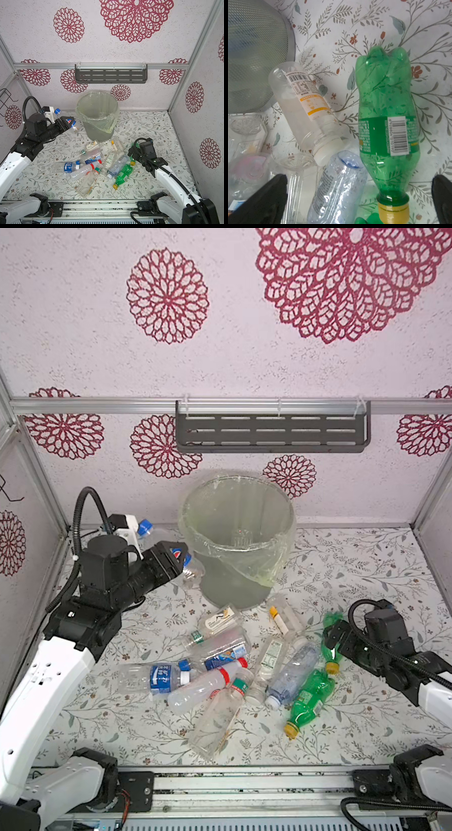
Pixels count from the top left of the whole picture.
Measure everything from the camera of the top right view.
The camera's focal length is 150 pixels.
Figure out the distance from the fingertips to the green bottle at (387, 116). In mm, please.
about 60 millimeters

